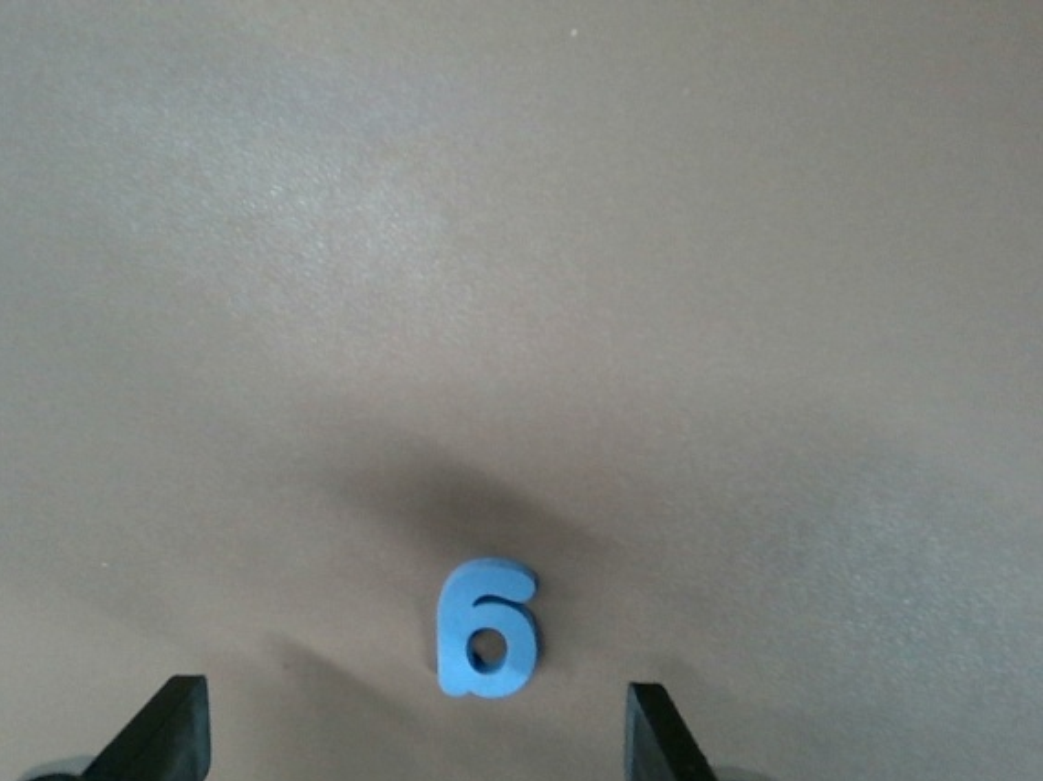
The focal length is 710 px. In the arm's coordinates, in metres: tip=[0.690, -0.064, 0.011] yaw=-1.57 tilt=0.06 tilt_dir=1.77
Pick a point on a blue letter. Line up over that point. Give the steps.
Blue letter: at (489, 628)
Where the gripper would land: (425, 686)
Error right in the picture ≈ 0.017 m
Error up in the picture ≈ 0.016 m
Picture right, in the arm's axes = (cos(yaw), sin(yaw)) = (cos(-1.57), sin(-1.57)) = (0.001, -1.000)
Picture up, in the arm's axes = (-sin(yaw), cos(yaw)) = (1.000, 0.001)
Move = error right × picture right + error up × picture up = 0.017 × (0.001, -1.000) + 0.016 × (1.000, 0.001) = (0.016, -0.017) m
Target = tip + move = (0.690, -0.064) + (0.016, -0.017) = (0.706, -0.081) m
Length of the move = √(0.016² + (-0.017)²) = 0.023 m
Lined up before the move (within 0.02 m)? 0.023 ≥ 0.02, so no
